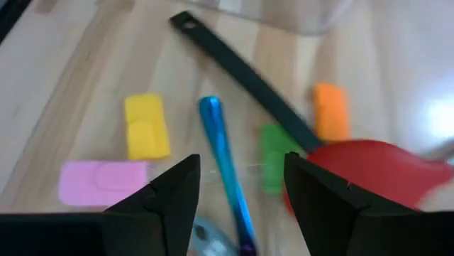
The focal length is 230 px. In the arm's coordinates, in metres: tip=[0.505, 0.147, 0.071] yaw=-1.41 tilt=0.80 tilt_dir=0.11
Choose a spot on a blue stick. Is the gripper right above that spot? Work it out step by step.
Blue stick: pixel (220, 160)
Going straight down, the gripper lands at: (234, 193)
Gap right in the picture ≈ -0.011 m
Gap up in the picture ≈ 0.026 m
Picture right, in the arm's axes = (cos(yaw), sin(yaw)) = (cos(-1.41), sin(-1.41)) = (0.160, -0.987)
Picture up, in the arm's axes = (-sin(yaw), cos(yaw)) = (0.987, 0.160)
Move = gap right × picture right + gap up × picture up = -0.011 × (0.160, -0.987) + 0.026 × (0.987, 0.160) = (0.024, 0.015) m
Goal = tip + move = (0.505, 0.147) + (0.024, 0.015) = (0.529, 0.162) m
Distance to move = √(0.024² + 0.015²) = 0.028 m
Lined up (within 0.02 m)? 0.028 ≥ 0.02, so no
